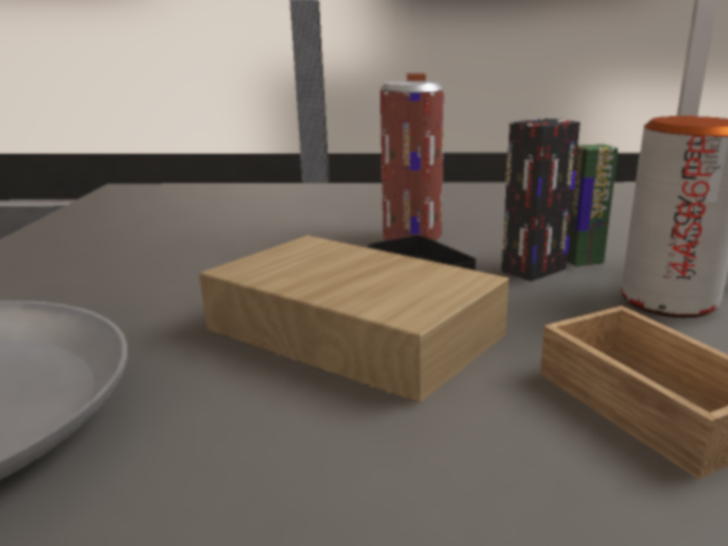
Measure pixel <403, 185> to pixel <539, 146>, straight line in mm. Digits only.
134
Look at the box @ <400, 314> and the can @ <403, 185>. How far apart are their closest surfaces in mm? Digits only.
111
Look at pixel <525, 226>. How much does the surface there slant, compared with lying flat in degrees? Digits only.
90
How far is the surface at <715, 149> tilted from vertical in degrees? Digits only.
0
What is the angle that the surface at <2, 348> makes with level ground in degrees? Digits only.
0
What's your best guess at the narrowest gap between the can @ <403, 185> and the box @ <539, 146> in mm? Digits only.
84
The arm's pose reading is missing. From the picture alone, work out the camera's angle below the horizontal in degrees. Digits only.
20
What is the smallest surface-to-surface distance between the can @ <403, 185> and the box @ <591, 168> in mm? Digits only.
111
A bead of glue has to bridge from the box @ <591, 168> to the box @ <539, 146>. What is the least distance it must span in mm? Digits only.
12
